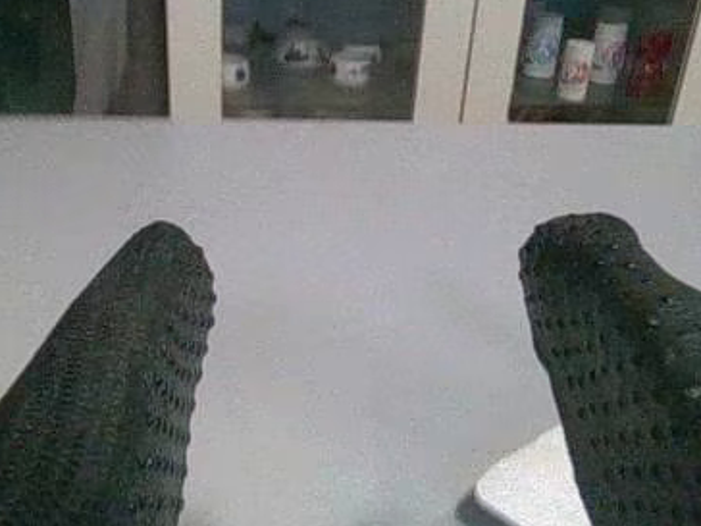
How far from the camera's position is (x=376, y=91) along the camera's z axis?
3.185 ft

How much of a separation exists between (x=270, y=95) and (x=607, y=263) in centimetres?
90.4

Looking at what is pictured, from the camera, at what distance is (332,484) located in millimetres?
230

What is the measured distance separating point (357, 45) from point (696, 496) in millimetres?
917

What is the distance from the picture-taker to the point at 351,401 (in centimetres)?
26.2

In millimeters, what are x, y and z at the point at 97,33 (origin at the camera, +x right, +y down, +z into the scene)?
(-374, -338, 1115)

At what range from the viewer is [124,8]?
111.0 centimetres

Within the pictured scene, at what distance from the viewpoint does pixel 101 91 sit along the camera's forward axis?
112.4cm

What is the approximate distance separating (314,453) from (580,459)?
158 millimetres

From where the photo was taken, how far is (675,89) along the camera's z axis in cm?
102.2

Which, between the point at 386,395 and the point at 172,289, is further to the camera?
the point at 386,395

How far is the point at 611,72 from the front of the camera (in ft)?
3.463

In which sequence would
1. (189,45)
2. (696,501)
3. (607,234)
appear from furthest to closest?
(189,45) → (607,234) → (696,501)

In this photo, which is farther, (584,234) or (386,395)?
(386,395)

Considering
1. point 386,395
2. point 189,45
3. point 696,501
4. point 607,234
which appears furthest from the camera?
point 189,45

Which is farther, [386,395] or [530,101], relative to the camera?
[530,101]

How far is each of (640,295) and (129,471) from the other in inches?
1.99

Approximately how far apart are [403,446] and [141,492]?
0.183 metres

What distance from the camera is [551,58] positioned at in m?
1.033

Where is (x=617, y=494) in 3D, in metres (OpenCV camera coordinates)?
(0.026, 0.023, 0.080)

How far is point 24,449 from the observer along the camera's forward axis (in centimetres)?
6.2

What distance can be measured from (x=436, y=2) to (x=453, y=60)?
7.4 centimetres

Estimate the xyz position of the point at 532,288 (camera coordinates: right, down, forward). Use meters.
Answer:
(0.023, 0.003, 0.103)
